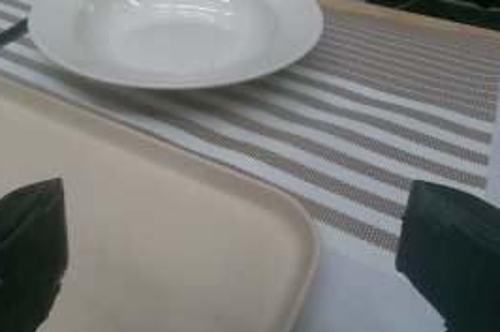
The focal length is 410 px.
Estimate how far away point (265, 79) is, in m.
0.299
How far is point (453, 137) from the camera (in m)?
0.255
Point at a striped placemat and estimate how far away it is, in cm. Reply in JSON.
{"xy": [367, 119], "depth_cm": 26.8}
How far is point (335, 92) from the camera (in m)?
0.288
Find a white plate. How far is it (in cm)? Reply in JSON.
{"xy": [175, 23], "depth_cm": 34.2}
